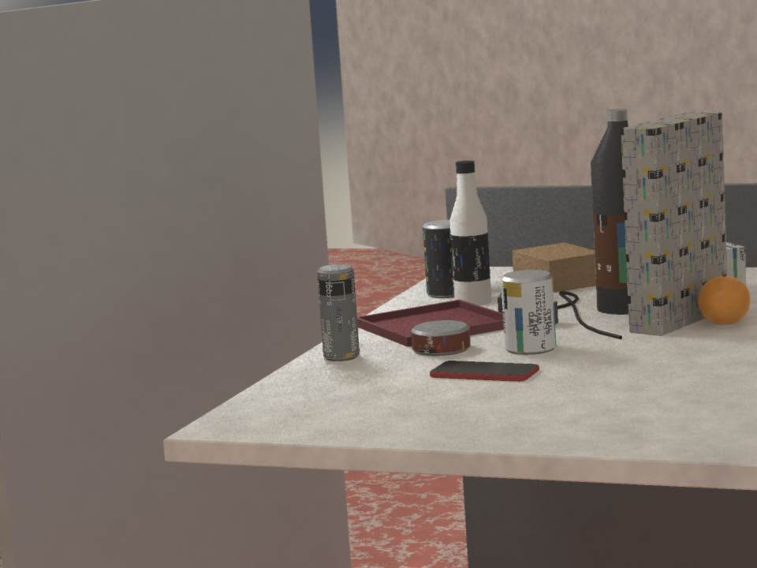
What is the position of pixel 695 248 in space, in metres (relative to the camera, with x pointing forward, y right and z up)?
(2.655, 0.471, 0.053)

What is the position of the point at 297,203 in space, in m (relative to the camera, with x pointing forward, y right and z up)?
(3.201, -0.145, 0.143)

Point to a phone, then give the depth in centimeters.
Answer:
[484, 371], 243.5 centimeters

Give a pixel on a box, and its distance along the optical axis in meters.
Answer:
(561, 263), 2.948 meters

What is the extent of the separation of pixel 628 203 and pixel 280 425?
0.657 m

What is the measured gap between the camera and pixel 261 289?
306.0 centimetres

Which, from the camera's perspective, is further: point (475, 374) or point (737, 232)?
point (737, 232)

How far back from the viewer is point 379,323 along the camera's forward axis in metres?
2.795

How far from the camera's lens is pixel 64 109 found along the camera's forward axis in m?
2.456

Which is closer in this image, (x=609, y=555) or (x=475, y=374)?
(x=475, y=374)

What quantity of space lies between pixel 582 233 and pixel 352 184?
4.630 metres

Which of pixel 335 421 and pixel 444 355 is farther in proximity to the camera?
pixel 444 355

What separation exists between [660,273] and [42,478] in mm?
920

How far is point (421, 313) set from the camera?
2.847 m

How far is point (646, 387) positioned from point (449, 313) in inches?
22.33

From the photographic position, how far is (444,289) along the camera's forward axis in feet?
9.708

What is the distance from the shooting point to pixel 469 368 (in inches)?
96.76

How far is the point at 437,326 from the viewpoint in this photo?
2.600 meters

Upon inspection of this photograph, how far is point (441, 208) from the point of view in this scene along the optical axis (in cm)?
722.9
